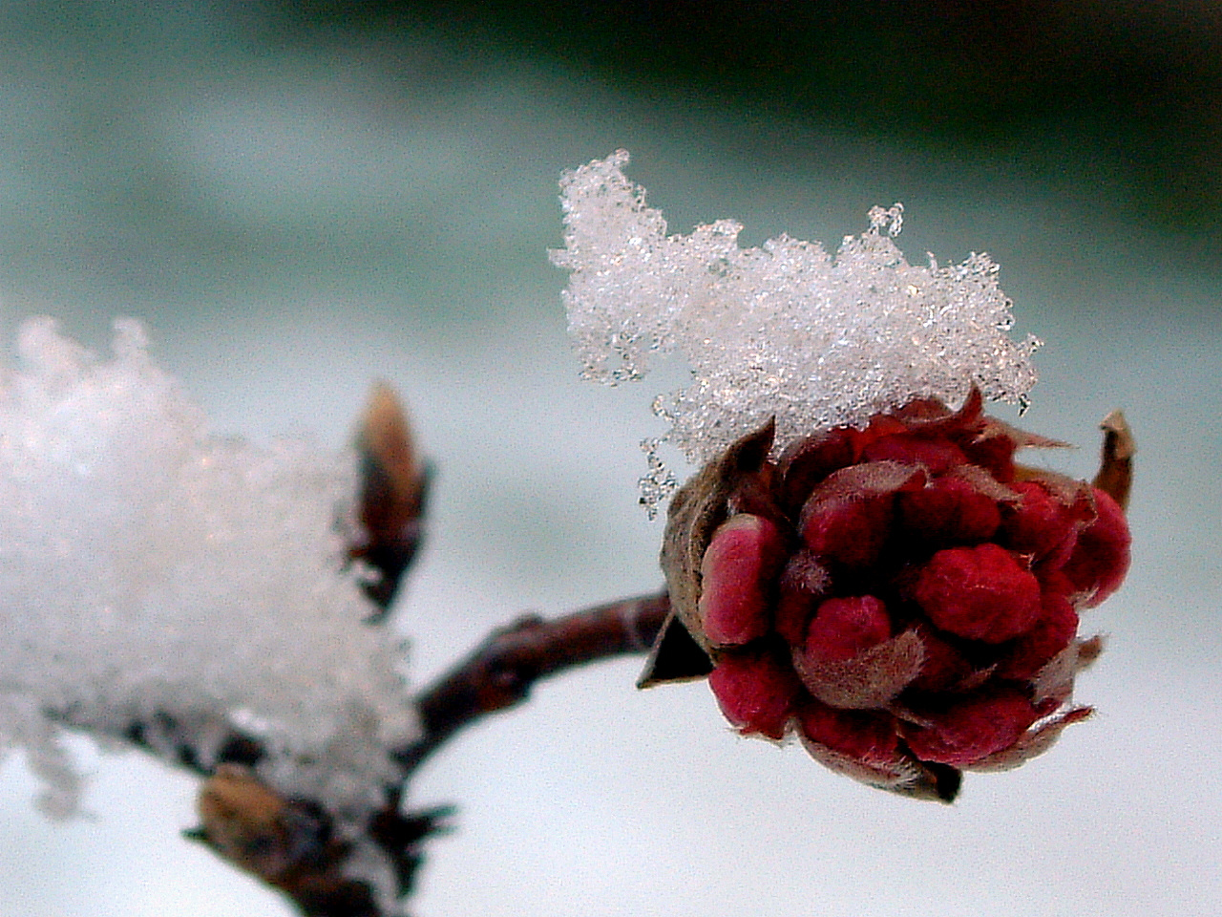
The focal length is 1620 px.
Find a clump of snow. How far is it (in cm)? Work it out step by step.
Position in the image: (772, 319)
Endpoints: (571, 287), (1029, 363)
Size in pixels = √((1029 − 571)² + (363 − 287)²) = 464 px
True size ≈ 1.2 cm
Depth = focal length × true size ÷ size in pixels = 1620 × 1.2 ÷ 464 = 4.2 cm
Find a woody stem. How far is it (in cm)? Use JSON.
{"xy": [529, 663], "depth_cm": 5.1}
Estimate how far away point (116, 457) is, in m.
0.051
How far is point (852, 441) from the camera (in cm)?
3.9
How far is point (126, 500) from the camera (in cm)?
5.1
